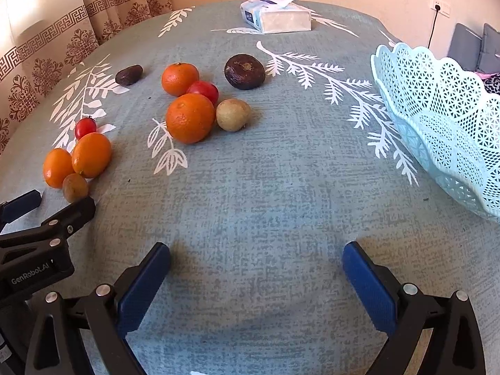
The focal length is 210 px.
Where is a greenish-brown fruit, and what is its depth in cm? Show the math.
Location: (233, 115)
Edge pixels: (216, 115), (252, 115)
Apparent size = 252 - 216 = 36 px
True size ≈ 2.7 cm
Depth = focal length * true size / apparent size = 210 * 2.7 / 36 = 15.8 cm
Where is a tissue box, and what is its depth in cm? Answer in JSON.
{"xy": [277, 15], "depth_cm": 25.8}
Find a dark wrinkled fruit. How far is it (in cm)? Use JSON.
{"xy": [245, 71], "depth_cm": 18.2}
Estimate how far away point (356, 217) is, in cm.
11.8
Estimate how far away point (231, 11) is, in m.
0.36
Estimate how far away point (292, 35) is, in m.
0.27
